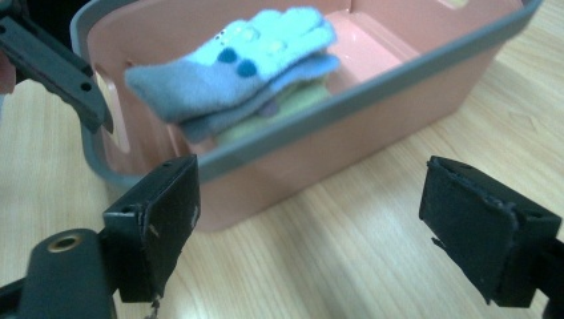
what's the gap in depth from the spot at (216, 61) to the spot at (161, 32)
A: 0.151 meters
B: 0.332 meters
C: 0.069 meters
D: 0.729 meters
C
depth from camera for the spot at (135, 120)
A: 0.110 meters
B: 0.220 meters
B
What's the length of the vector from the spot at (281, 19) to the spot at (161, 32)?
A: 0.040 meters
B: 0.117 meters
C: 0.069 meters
B
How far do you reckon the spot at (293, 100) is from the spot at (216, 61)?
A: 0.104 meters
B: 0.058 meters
B
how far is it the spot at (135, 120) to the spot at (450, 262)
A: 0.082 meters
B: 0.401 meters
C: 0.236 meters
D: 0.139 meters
C
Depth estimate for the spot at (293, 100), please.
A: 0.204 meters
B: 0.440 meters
A
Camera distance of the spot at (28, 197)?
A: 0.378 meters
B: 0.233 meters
B
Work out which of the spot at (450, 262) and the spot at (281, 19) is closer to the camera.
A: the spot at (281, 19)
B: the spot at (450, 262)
B
